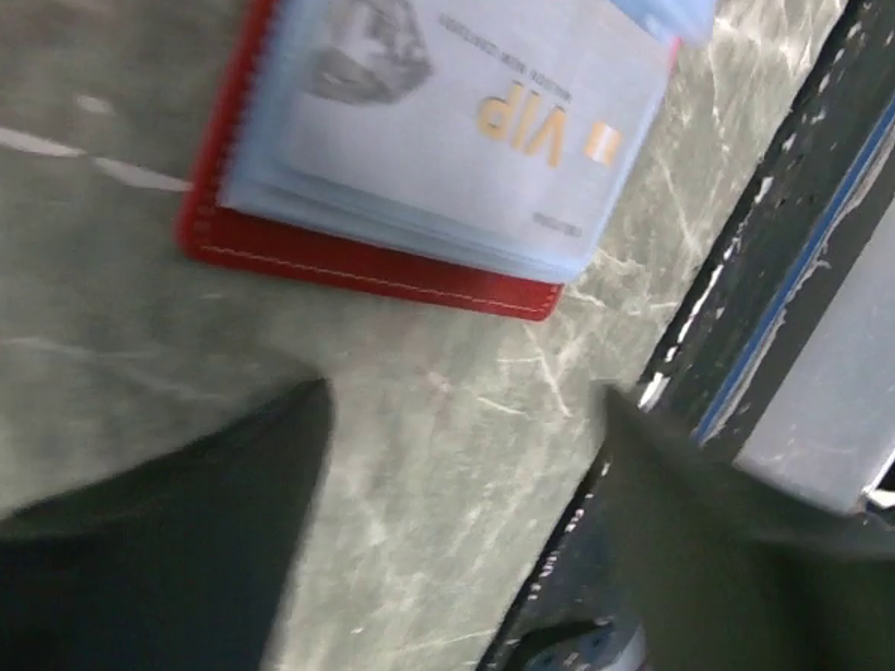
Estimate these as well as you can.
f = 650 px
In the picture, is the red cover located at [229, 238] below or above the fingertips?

above

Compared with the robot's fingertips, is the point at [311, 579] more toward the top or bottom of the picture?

bottom

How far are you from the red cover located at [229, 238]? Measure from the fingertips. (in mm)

61

